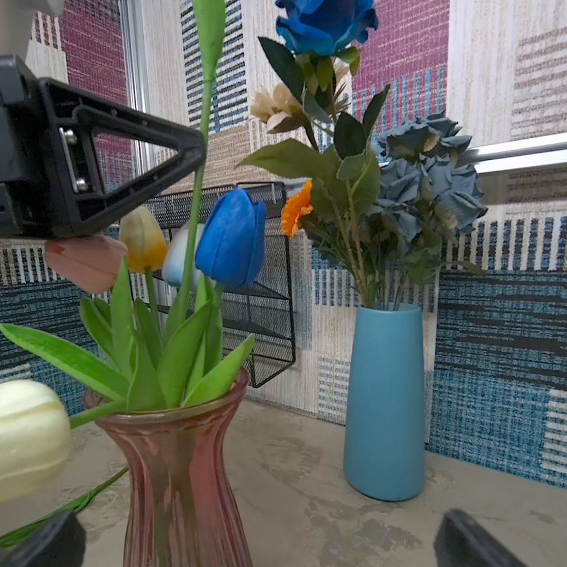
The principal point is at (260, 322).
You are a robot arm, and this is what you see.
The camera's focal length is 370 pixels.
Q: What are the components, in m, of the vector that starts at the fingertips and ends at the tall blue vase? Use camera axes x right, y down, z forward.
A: (0.147, 0.101, 0.339)
